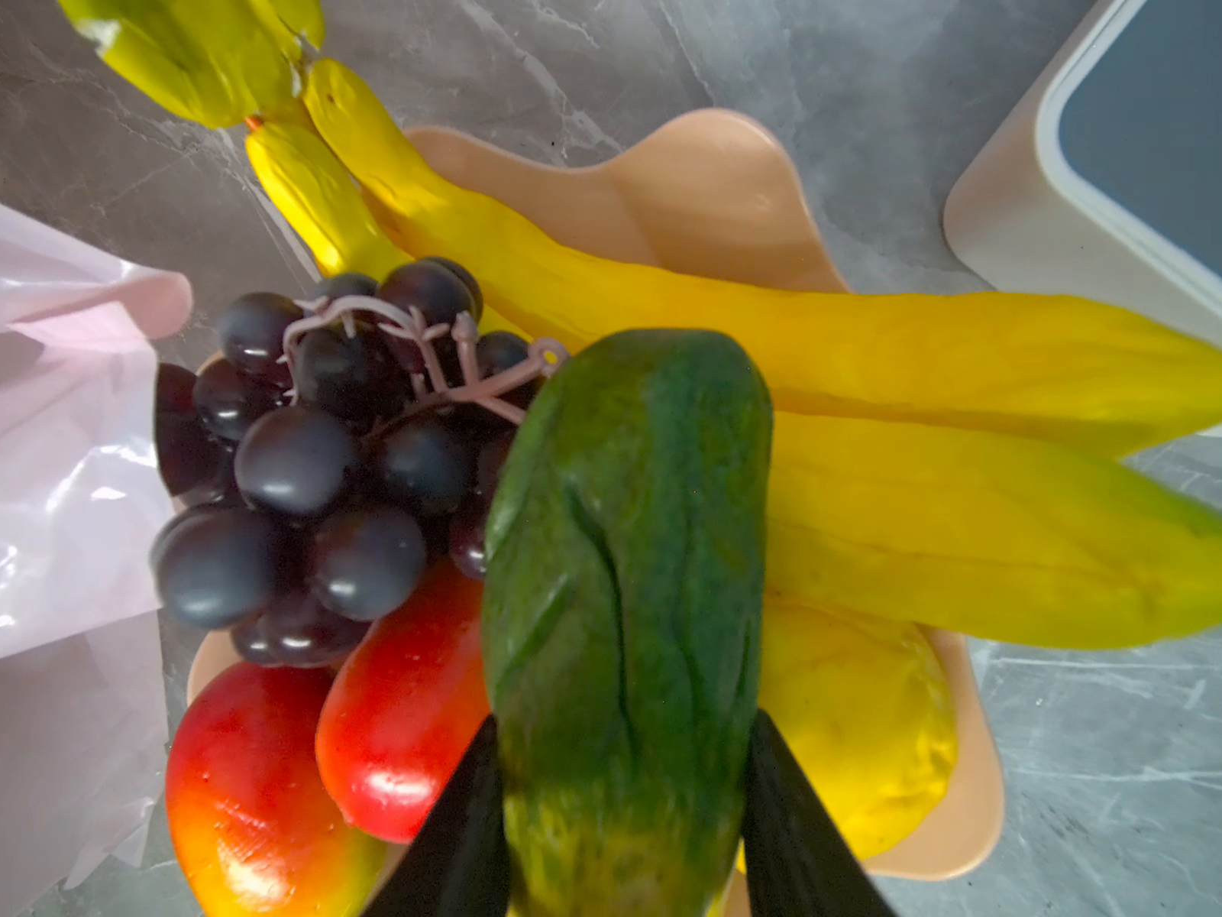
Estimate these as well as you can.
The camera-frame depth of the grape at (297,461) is 8.4 centimeters.
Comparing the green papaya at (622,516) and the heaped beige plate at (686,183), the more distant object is the heaped beige plate.
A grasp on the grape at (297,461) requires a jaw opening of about 1.9 centimeters.
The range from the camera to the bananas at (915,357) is 10.4 centimeters.
